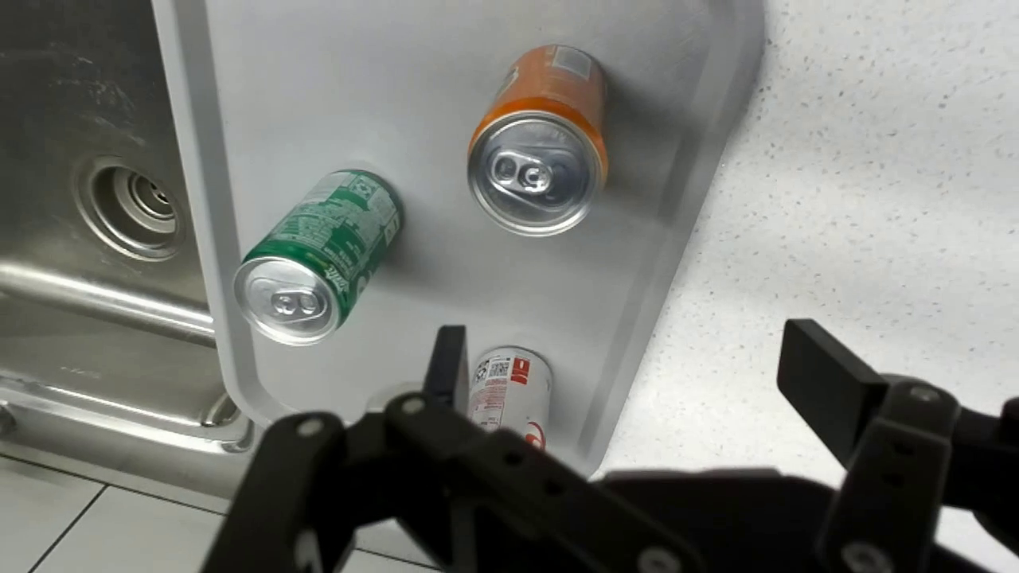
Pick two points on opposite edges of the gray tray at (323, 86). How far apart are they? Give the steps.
Physical span ≈ 31.2 cm
Edge pixels: (197, 236), (689, 236)
Apparent span = 689 - 197 = 492 px
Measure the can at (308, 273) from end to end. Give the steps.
Physical span ≈ 11.2 cm
Edge pixels: (255, 328), (392, 189)
Apparent span = √((392 - 255)² + (328 - 189)²) = 195 px
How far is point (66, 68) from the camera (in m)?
0.502
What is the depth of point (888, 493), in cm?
7.9
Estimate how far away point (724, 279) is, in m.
0.365
